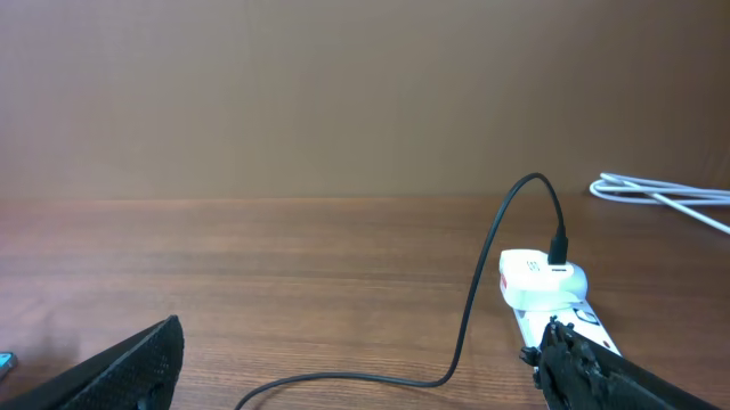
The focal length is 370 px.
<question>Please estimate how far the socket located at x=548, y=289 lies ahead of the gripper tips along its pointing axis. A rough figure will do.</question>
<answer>Around 7 in</answer>
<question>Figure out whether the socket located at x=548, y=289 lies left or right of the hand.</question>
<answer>Right</answer>
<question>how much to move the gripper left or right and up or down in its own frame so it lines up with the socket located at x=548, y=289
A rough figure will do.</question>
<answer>Right: 6 in, down: 5 in</answer>
